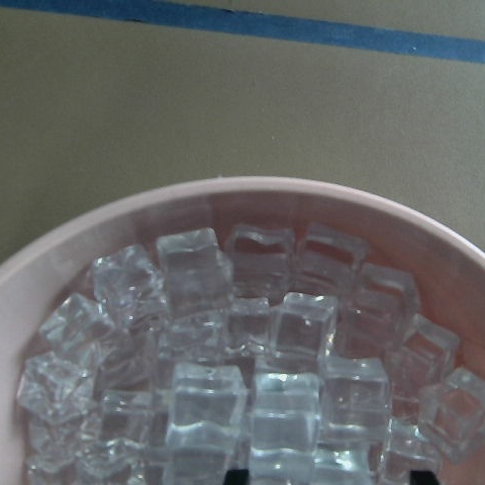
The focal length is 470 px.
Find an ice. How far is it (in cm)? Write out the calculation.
Location: (460, 416)
Edges: (441, 382), (483, 442)
Size in pixels = √((483 − 441)² + (442 − 382)²) = 73 px
Real size ≈ 2.7 cm
Distance from the camera = focal length × real size ÷ size in pixels = 470 × 2.7 ÷ 73 = 17.4 cm
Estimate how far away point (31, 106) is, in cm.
20.2
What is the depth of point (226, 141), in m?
0.212
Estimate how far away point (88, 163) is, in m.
0.207
